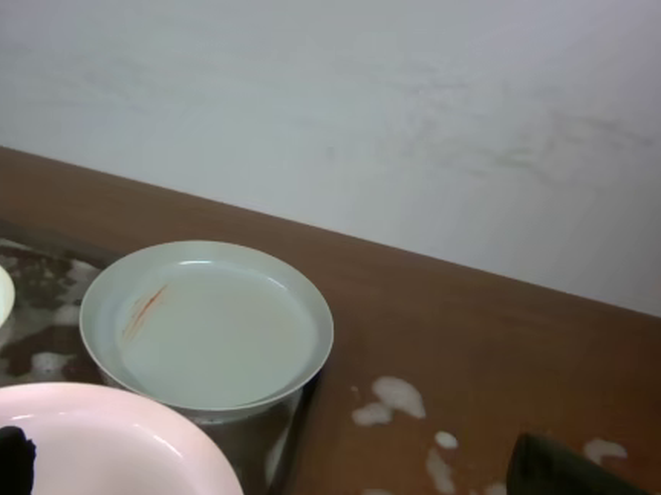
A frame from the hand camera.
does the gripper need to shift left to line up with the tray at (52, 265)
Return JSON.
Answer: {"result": true}
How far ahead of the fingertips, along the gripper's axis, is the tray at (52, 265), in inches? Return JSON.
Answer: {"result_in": 13.2}
